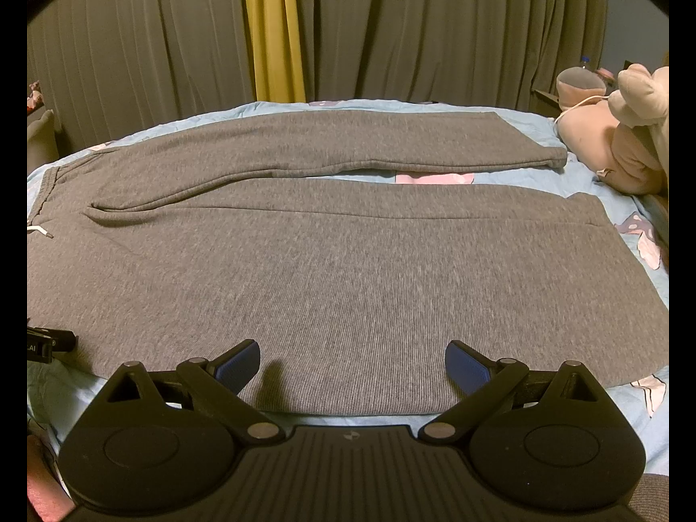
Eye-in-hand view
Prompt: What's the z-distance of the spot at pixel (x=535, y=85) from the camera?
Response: Around 95.8 centimeters

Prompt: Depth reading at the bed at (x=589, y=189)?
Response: Around 29.4 centimeters

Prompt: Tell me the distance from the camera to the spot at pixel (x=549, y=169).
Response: Around 30.5 centimeters

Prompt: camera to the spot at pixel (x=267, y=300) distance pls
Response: Around 19.0 centimeters

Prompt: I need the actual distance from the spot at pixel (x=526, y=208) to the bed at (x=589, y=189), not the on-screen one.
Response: Around 16.9 centimeters

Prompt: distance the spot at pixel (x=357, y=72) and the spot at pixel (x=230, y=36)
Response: Around 58.1 centimeters

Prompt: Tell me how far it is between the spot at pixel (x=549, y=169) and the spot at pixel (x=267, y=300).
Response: Around 37.1 centimeters

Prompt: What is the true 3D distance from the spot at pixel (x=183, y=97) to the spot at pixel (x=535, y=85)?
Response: Around 166.6 centimeters

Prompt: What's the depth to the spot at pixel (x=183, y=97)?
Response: Around 105.8 centimeters

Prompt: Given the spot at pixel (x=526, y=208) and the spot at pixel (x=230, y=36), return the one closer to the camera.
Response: The spot at pixel (x=526, y=208)

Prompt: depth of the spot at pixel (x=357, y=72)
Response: Around 101.1 centimeters

